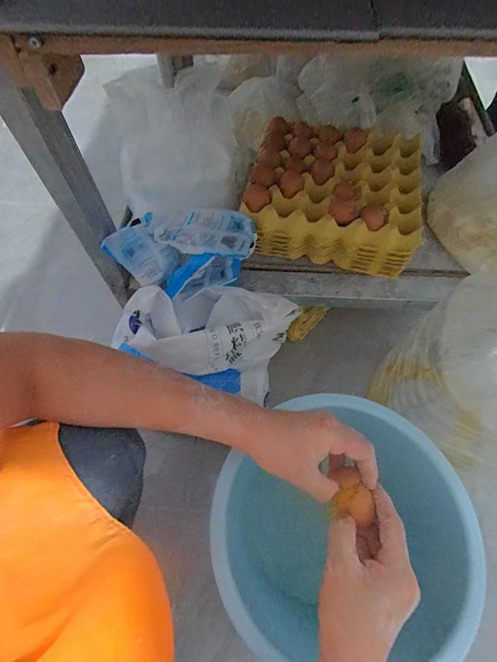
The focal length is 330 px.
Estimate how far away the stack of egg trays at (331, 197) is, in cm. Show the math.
Edge pixels: (243, 193), (422, 220)
True size ≈ 34.0 cm
Apparent size = √((422 - 243)² + (220 - 193)²) = 181 px
Depth = focal length · true size / apparent size = 330 · 34.0 / 181 = 62.0 cm
